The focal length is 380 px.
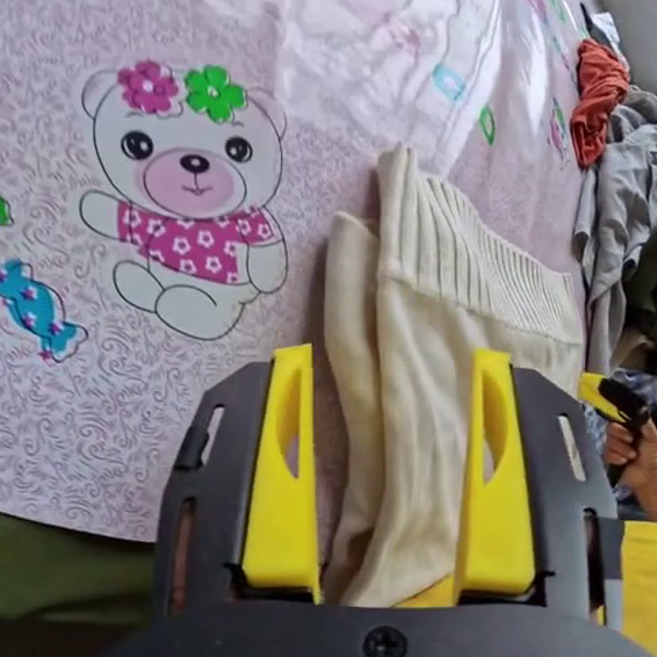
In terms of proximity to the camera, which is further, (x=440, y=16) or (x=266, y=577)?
(x=440, y=16)

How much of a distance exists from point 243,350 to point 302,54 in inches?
7.30

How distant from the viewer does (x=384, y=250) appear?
19.7 centimetres

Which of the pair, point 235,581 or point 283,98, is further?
point 283,98

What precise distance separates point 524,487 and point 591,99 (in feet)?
2.724

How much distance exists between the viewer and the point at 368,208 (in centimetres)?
24.3

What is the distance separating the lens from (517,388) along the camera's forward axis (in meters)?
0.094

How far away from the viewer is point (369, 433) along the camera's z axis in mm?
190

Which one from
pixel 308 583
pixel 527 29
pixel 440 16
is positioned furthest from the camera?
pixel 527 29

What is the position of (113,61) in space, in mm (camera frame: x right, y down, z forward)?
(-105, -127, 142)

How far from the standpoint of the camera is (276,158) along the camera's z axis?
7.94 inches

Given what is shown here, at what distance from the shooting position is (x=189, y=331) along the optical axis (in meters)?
0.174

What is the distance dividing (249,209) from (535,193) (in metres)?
0.389

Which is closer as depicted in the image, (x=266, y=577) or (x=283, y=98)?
(x=266, y=577)

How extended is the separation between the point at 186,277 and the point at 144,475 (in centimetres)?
9.3

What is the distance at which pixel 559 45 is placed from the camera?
1.901 feet

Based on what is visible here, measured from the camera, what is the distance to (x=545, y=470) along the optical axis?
0.072m

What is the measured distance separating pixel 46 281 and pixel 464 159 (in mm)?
322

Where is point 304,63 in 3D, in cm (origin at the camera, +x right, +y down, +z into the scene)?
(-1.9, -16.6, 21.0)

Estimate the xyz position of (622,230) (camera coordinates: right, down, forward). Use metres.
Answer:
(0.531, -0.194, 0.557)

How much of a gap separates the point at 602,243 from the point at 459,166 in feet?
1.511

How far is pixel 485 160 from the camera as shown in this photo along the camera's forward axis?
33.5 cm

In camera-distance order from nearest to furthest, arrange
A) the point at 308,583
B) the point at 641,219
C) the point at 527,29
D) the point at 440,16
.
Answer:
the point at 308,583
the point at 440,16
the point at 527,29
the point at 641,219
